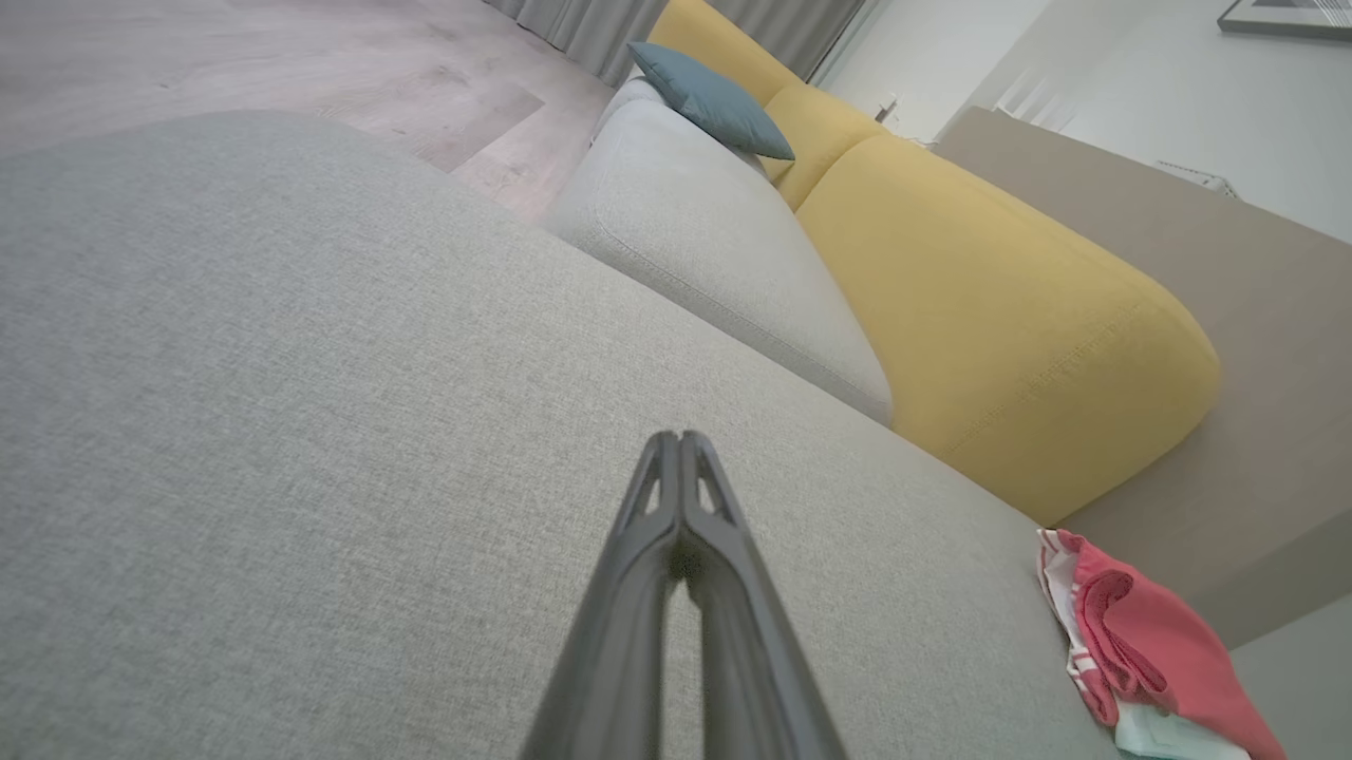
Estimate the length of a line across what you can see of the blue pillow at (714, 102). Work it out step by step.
Actual size ≈ 65.5 cm
Opposite edges: (630, 43), (794, 159)
Apparent size = √((794 − 630)² + (159 − 43)²) = 201 px
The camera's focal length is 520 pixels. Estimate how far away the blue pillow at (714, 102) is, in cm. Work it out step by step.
Distance = focal length × actual size / apparent size = 520 × 65.5 / 201 = 169.5 cm
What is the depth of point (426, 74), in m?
1.582
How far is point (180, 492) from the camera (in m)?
0.152
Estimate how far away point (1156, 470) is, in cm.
77.0
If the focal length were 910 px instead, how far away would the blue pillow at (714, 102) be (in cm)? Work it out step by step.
Distance = focal length × actual size / apparent size = 910 × 65.5 / 201 = 296.5 cm
